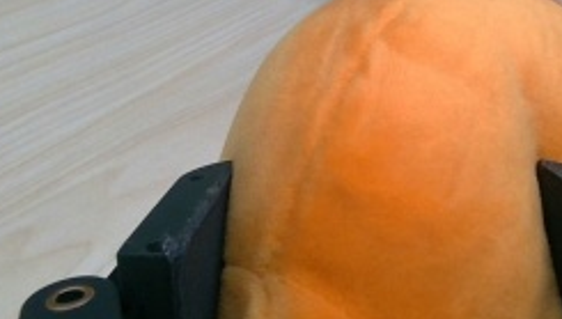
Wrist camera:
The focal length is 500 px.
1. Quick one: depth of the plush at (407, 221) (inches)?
3.0
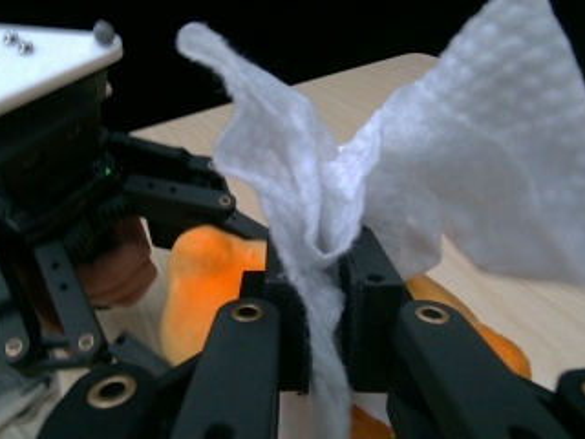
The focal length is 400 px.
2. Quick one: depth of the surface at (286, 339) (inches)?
3.0
